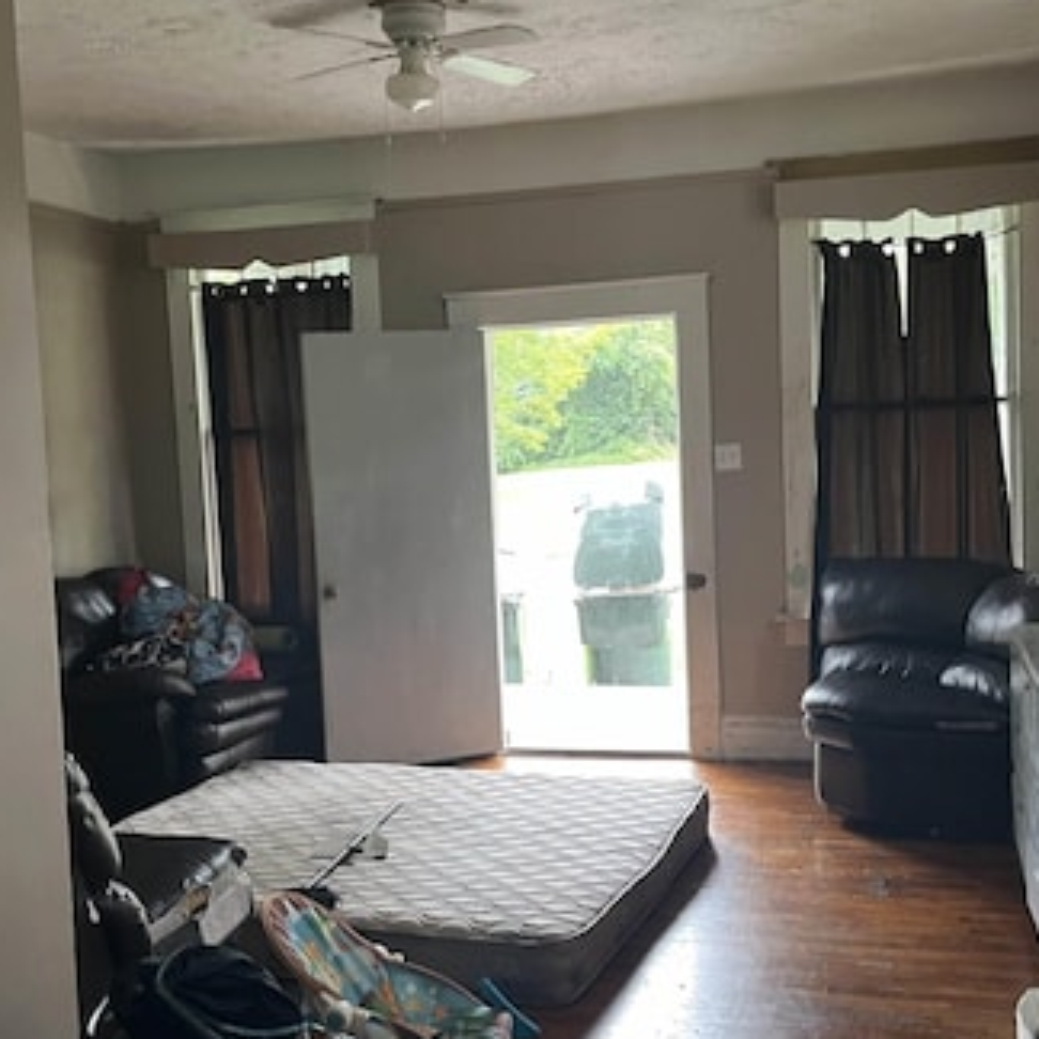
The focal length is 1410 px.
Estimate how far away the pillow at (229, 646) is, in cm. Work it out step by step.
Endpoints: (215, 599), (215, 683)
Actual size ≈ 32.8 cm
Size in the image = 683 − 599 = 84 px
Depth = focal length × actual size / size in the image = 1410 × 32.8 / 84 = 550.6 cm
